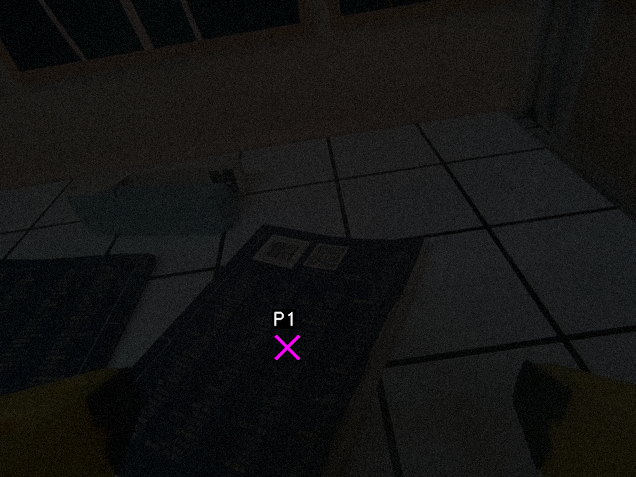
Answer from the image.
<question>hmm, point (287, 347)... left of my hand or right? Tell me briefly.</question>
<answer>Left, I think.</answer>
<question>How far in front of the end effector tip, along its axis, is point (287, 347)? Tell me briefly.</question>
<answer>Roughly 3.9 inches.</answer>
